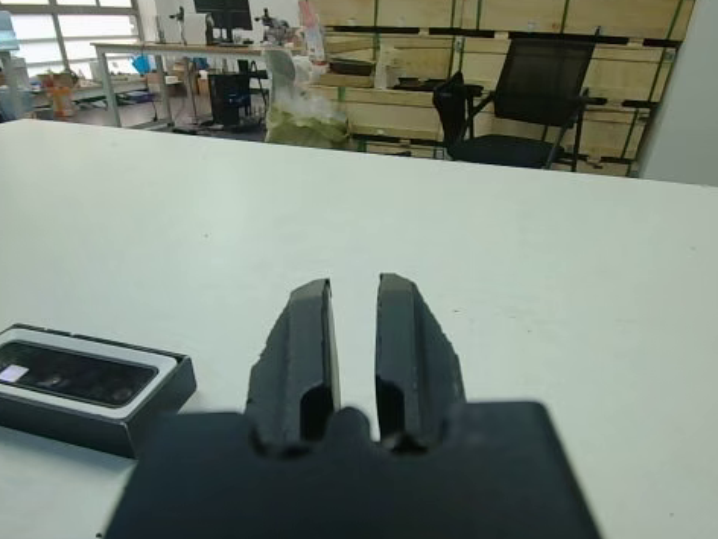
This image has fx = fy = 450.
Quick one: depth of the office chair at (519,98), in meters?
=> 2.18
Quick one: depth of the box at (40,411), in meters?
=> 0.19
Quick one: depth of the point at (114,460), in meters?
=> 0.19
Quick one: depth of the point at (329,121), in meters?
=> 2.46
Quick one: depth of the point at (212,89), in meters?
=> 3.77
Quick one: depth of the point at (651,250), in meters?
=> 0.40
How much more depth does the point at (598,153) have than the point at (98,489), in meters?
=> 2.24
